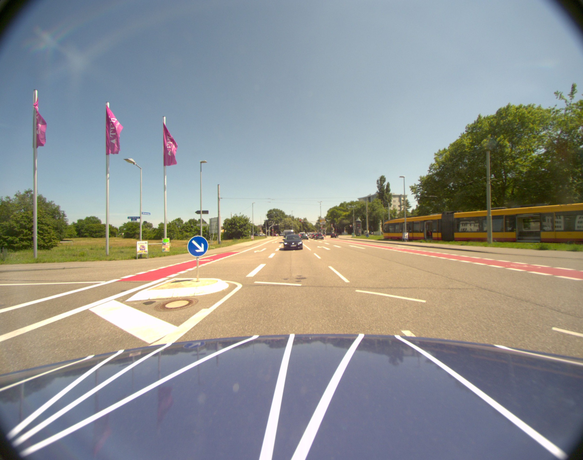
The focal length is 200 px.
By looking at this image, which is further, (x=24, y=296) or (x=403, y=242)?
(x=403, y=242)

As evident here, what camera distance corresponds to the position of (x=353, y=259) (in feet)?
38.4

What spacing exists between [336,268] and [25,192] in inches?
2617

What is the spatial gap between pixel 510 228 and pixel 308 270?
21.1 metres

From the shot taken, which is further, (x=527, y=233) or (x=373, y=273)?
(x=527, y=233)

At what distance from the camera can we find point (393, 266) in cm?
917

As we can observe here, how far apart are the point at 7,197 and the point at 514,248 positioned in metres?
74.7

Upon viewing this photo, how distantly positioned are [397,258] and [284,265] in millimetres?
6508

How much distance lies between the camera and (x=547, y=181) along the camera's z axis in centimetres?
2405

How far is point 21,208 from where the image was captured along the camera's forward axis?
40004 millimetres

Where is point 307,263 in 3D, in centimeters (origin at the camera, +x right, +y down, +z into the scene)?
(81, 166, 1088)

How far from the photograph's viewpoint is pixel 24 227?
34.4 m

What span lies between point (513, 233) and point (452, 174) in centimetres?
1721

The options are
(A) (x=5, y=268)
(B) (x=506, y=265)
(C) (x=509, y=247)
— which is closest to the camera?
(B) (x=506, y=265)

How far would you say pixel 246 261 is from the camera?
12549 mm

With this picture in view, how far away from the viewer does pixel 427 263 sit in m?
9.86

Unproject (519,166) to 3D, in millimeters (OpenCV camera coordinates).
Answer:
(34533, -10042, 31169)

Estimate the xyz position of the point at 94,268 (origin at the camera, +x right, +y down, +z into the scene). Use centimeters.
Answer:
(-1092, 200, 1127)

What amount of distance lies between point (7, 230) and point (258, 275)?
52.0 metres

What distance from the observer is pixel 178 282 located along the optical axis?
732 cm

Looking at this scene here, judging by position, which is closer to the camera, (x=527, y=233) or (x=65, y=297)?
(x=65, y=297)

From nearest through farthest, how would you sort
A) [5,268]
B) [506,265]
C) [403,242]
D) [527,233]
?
[506,265]
[5,268]
[527,233]
[403,242]

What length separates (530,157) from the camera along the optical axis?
25.9m
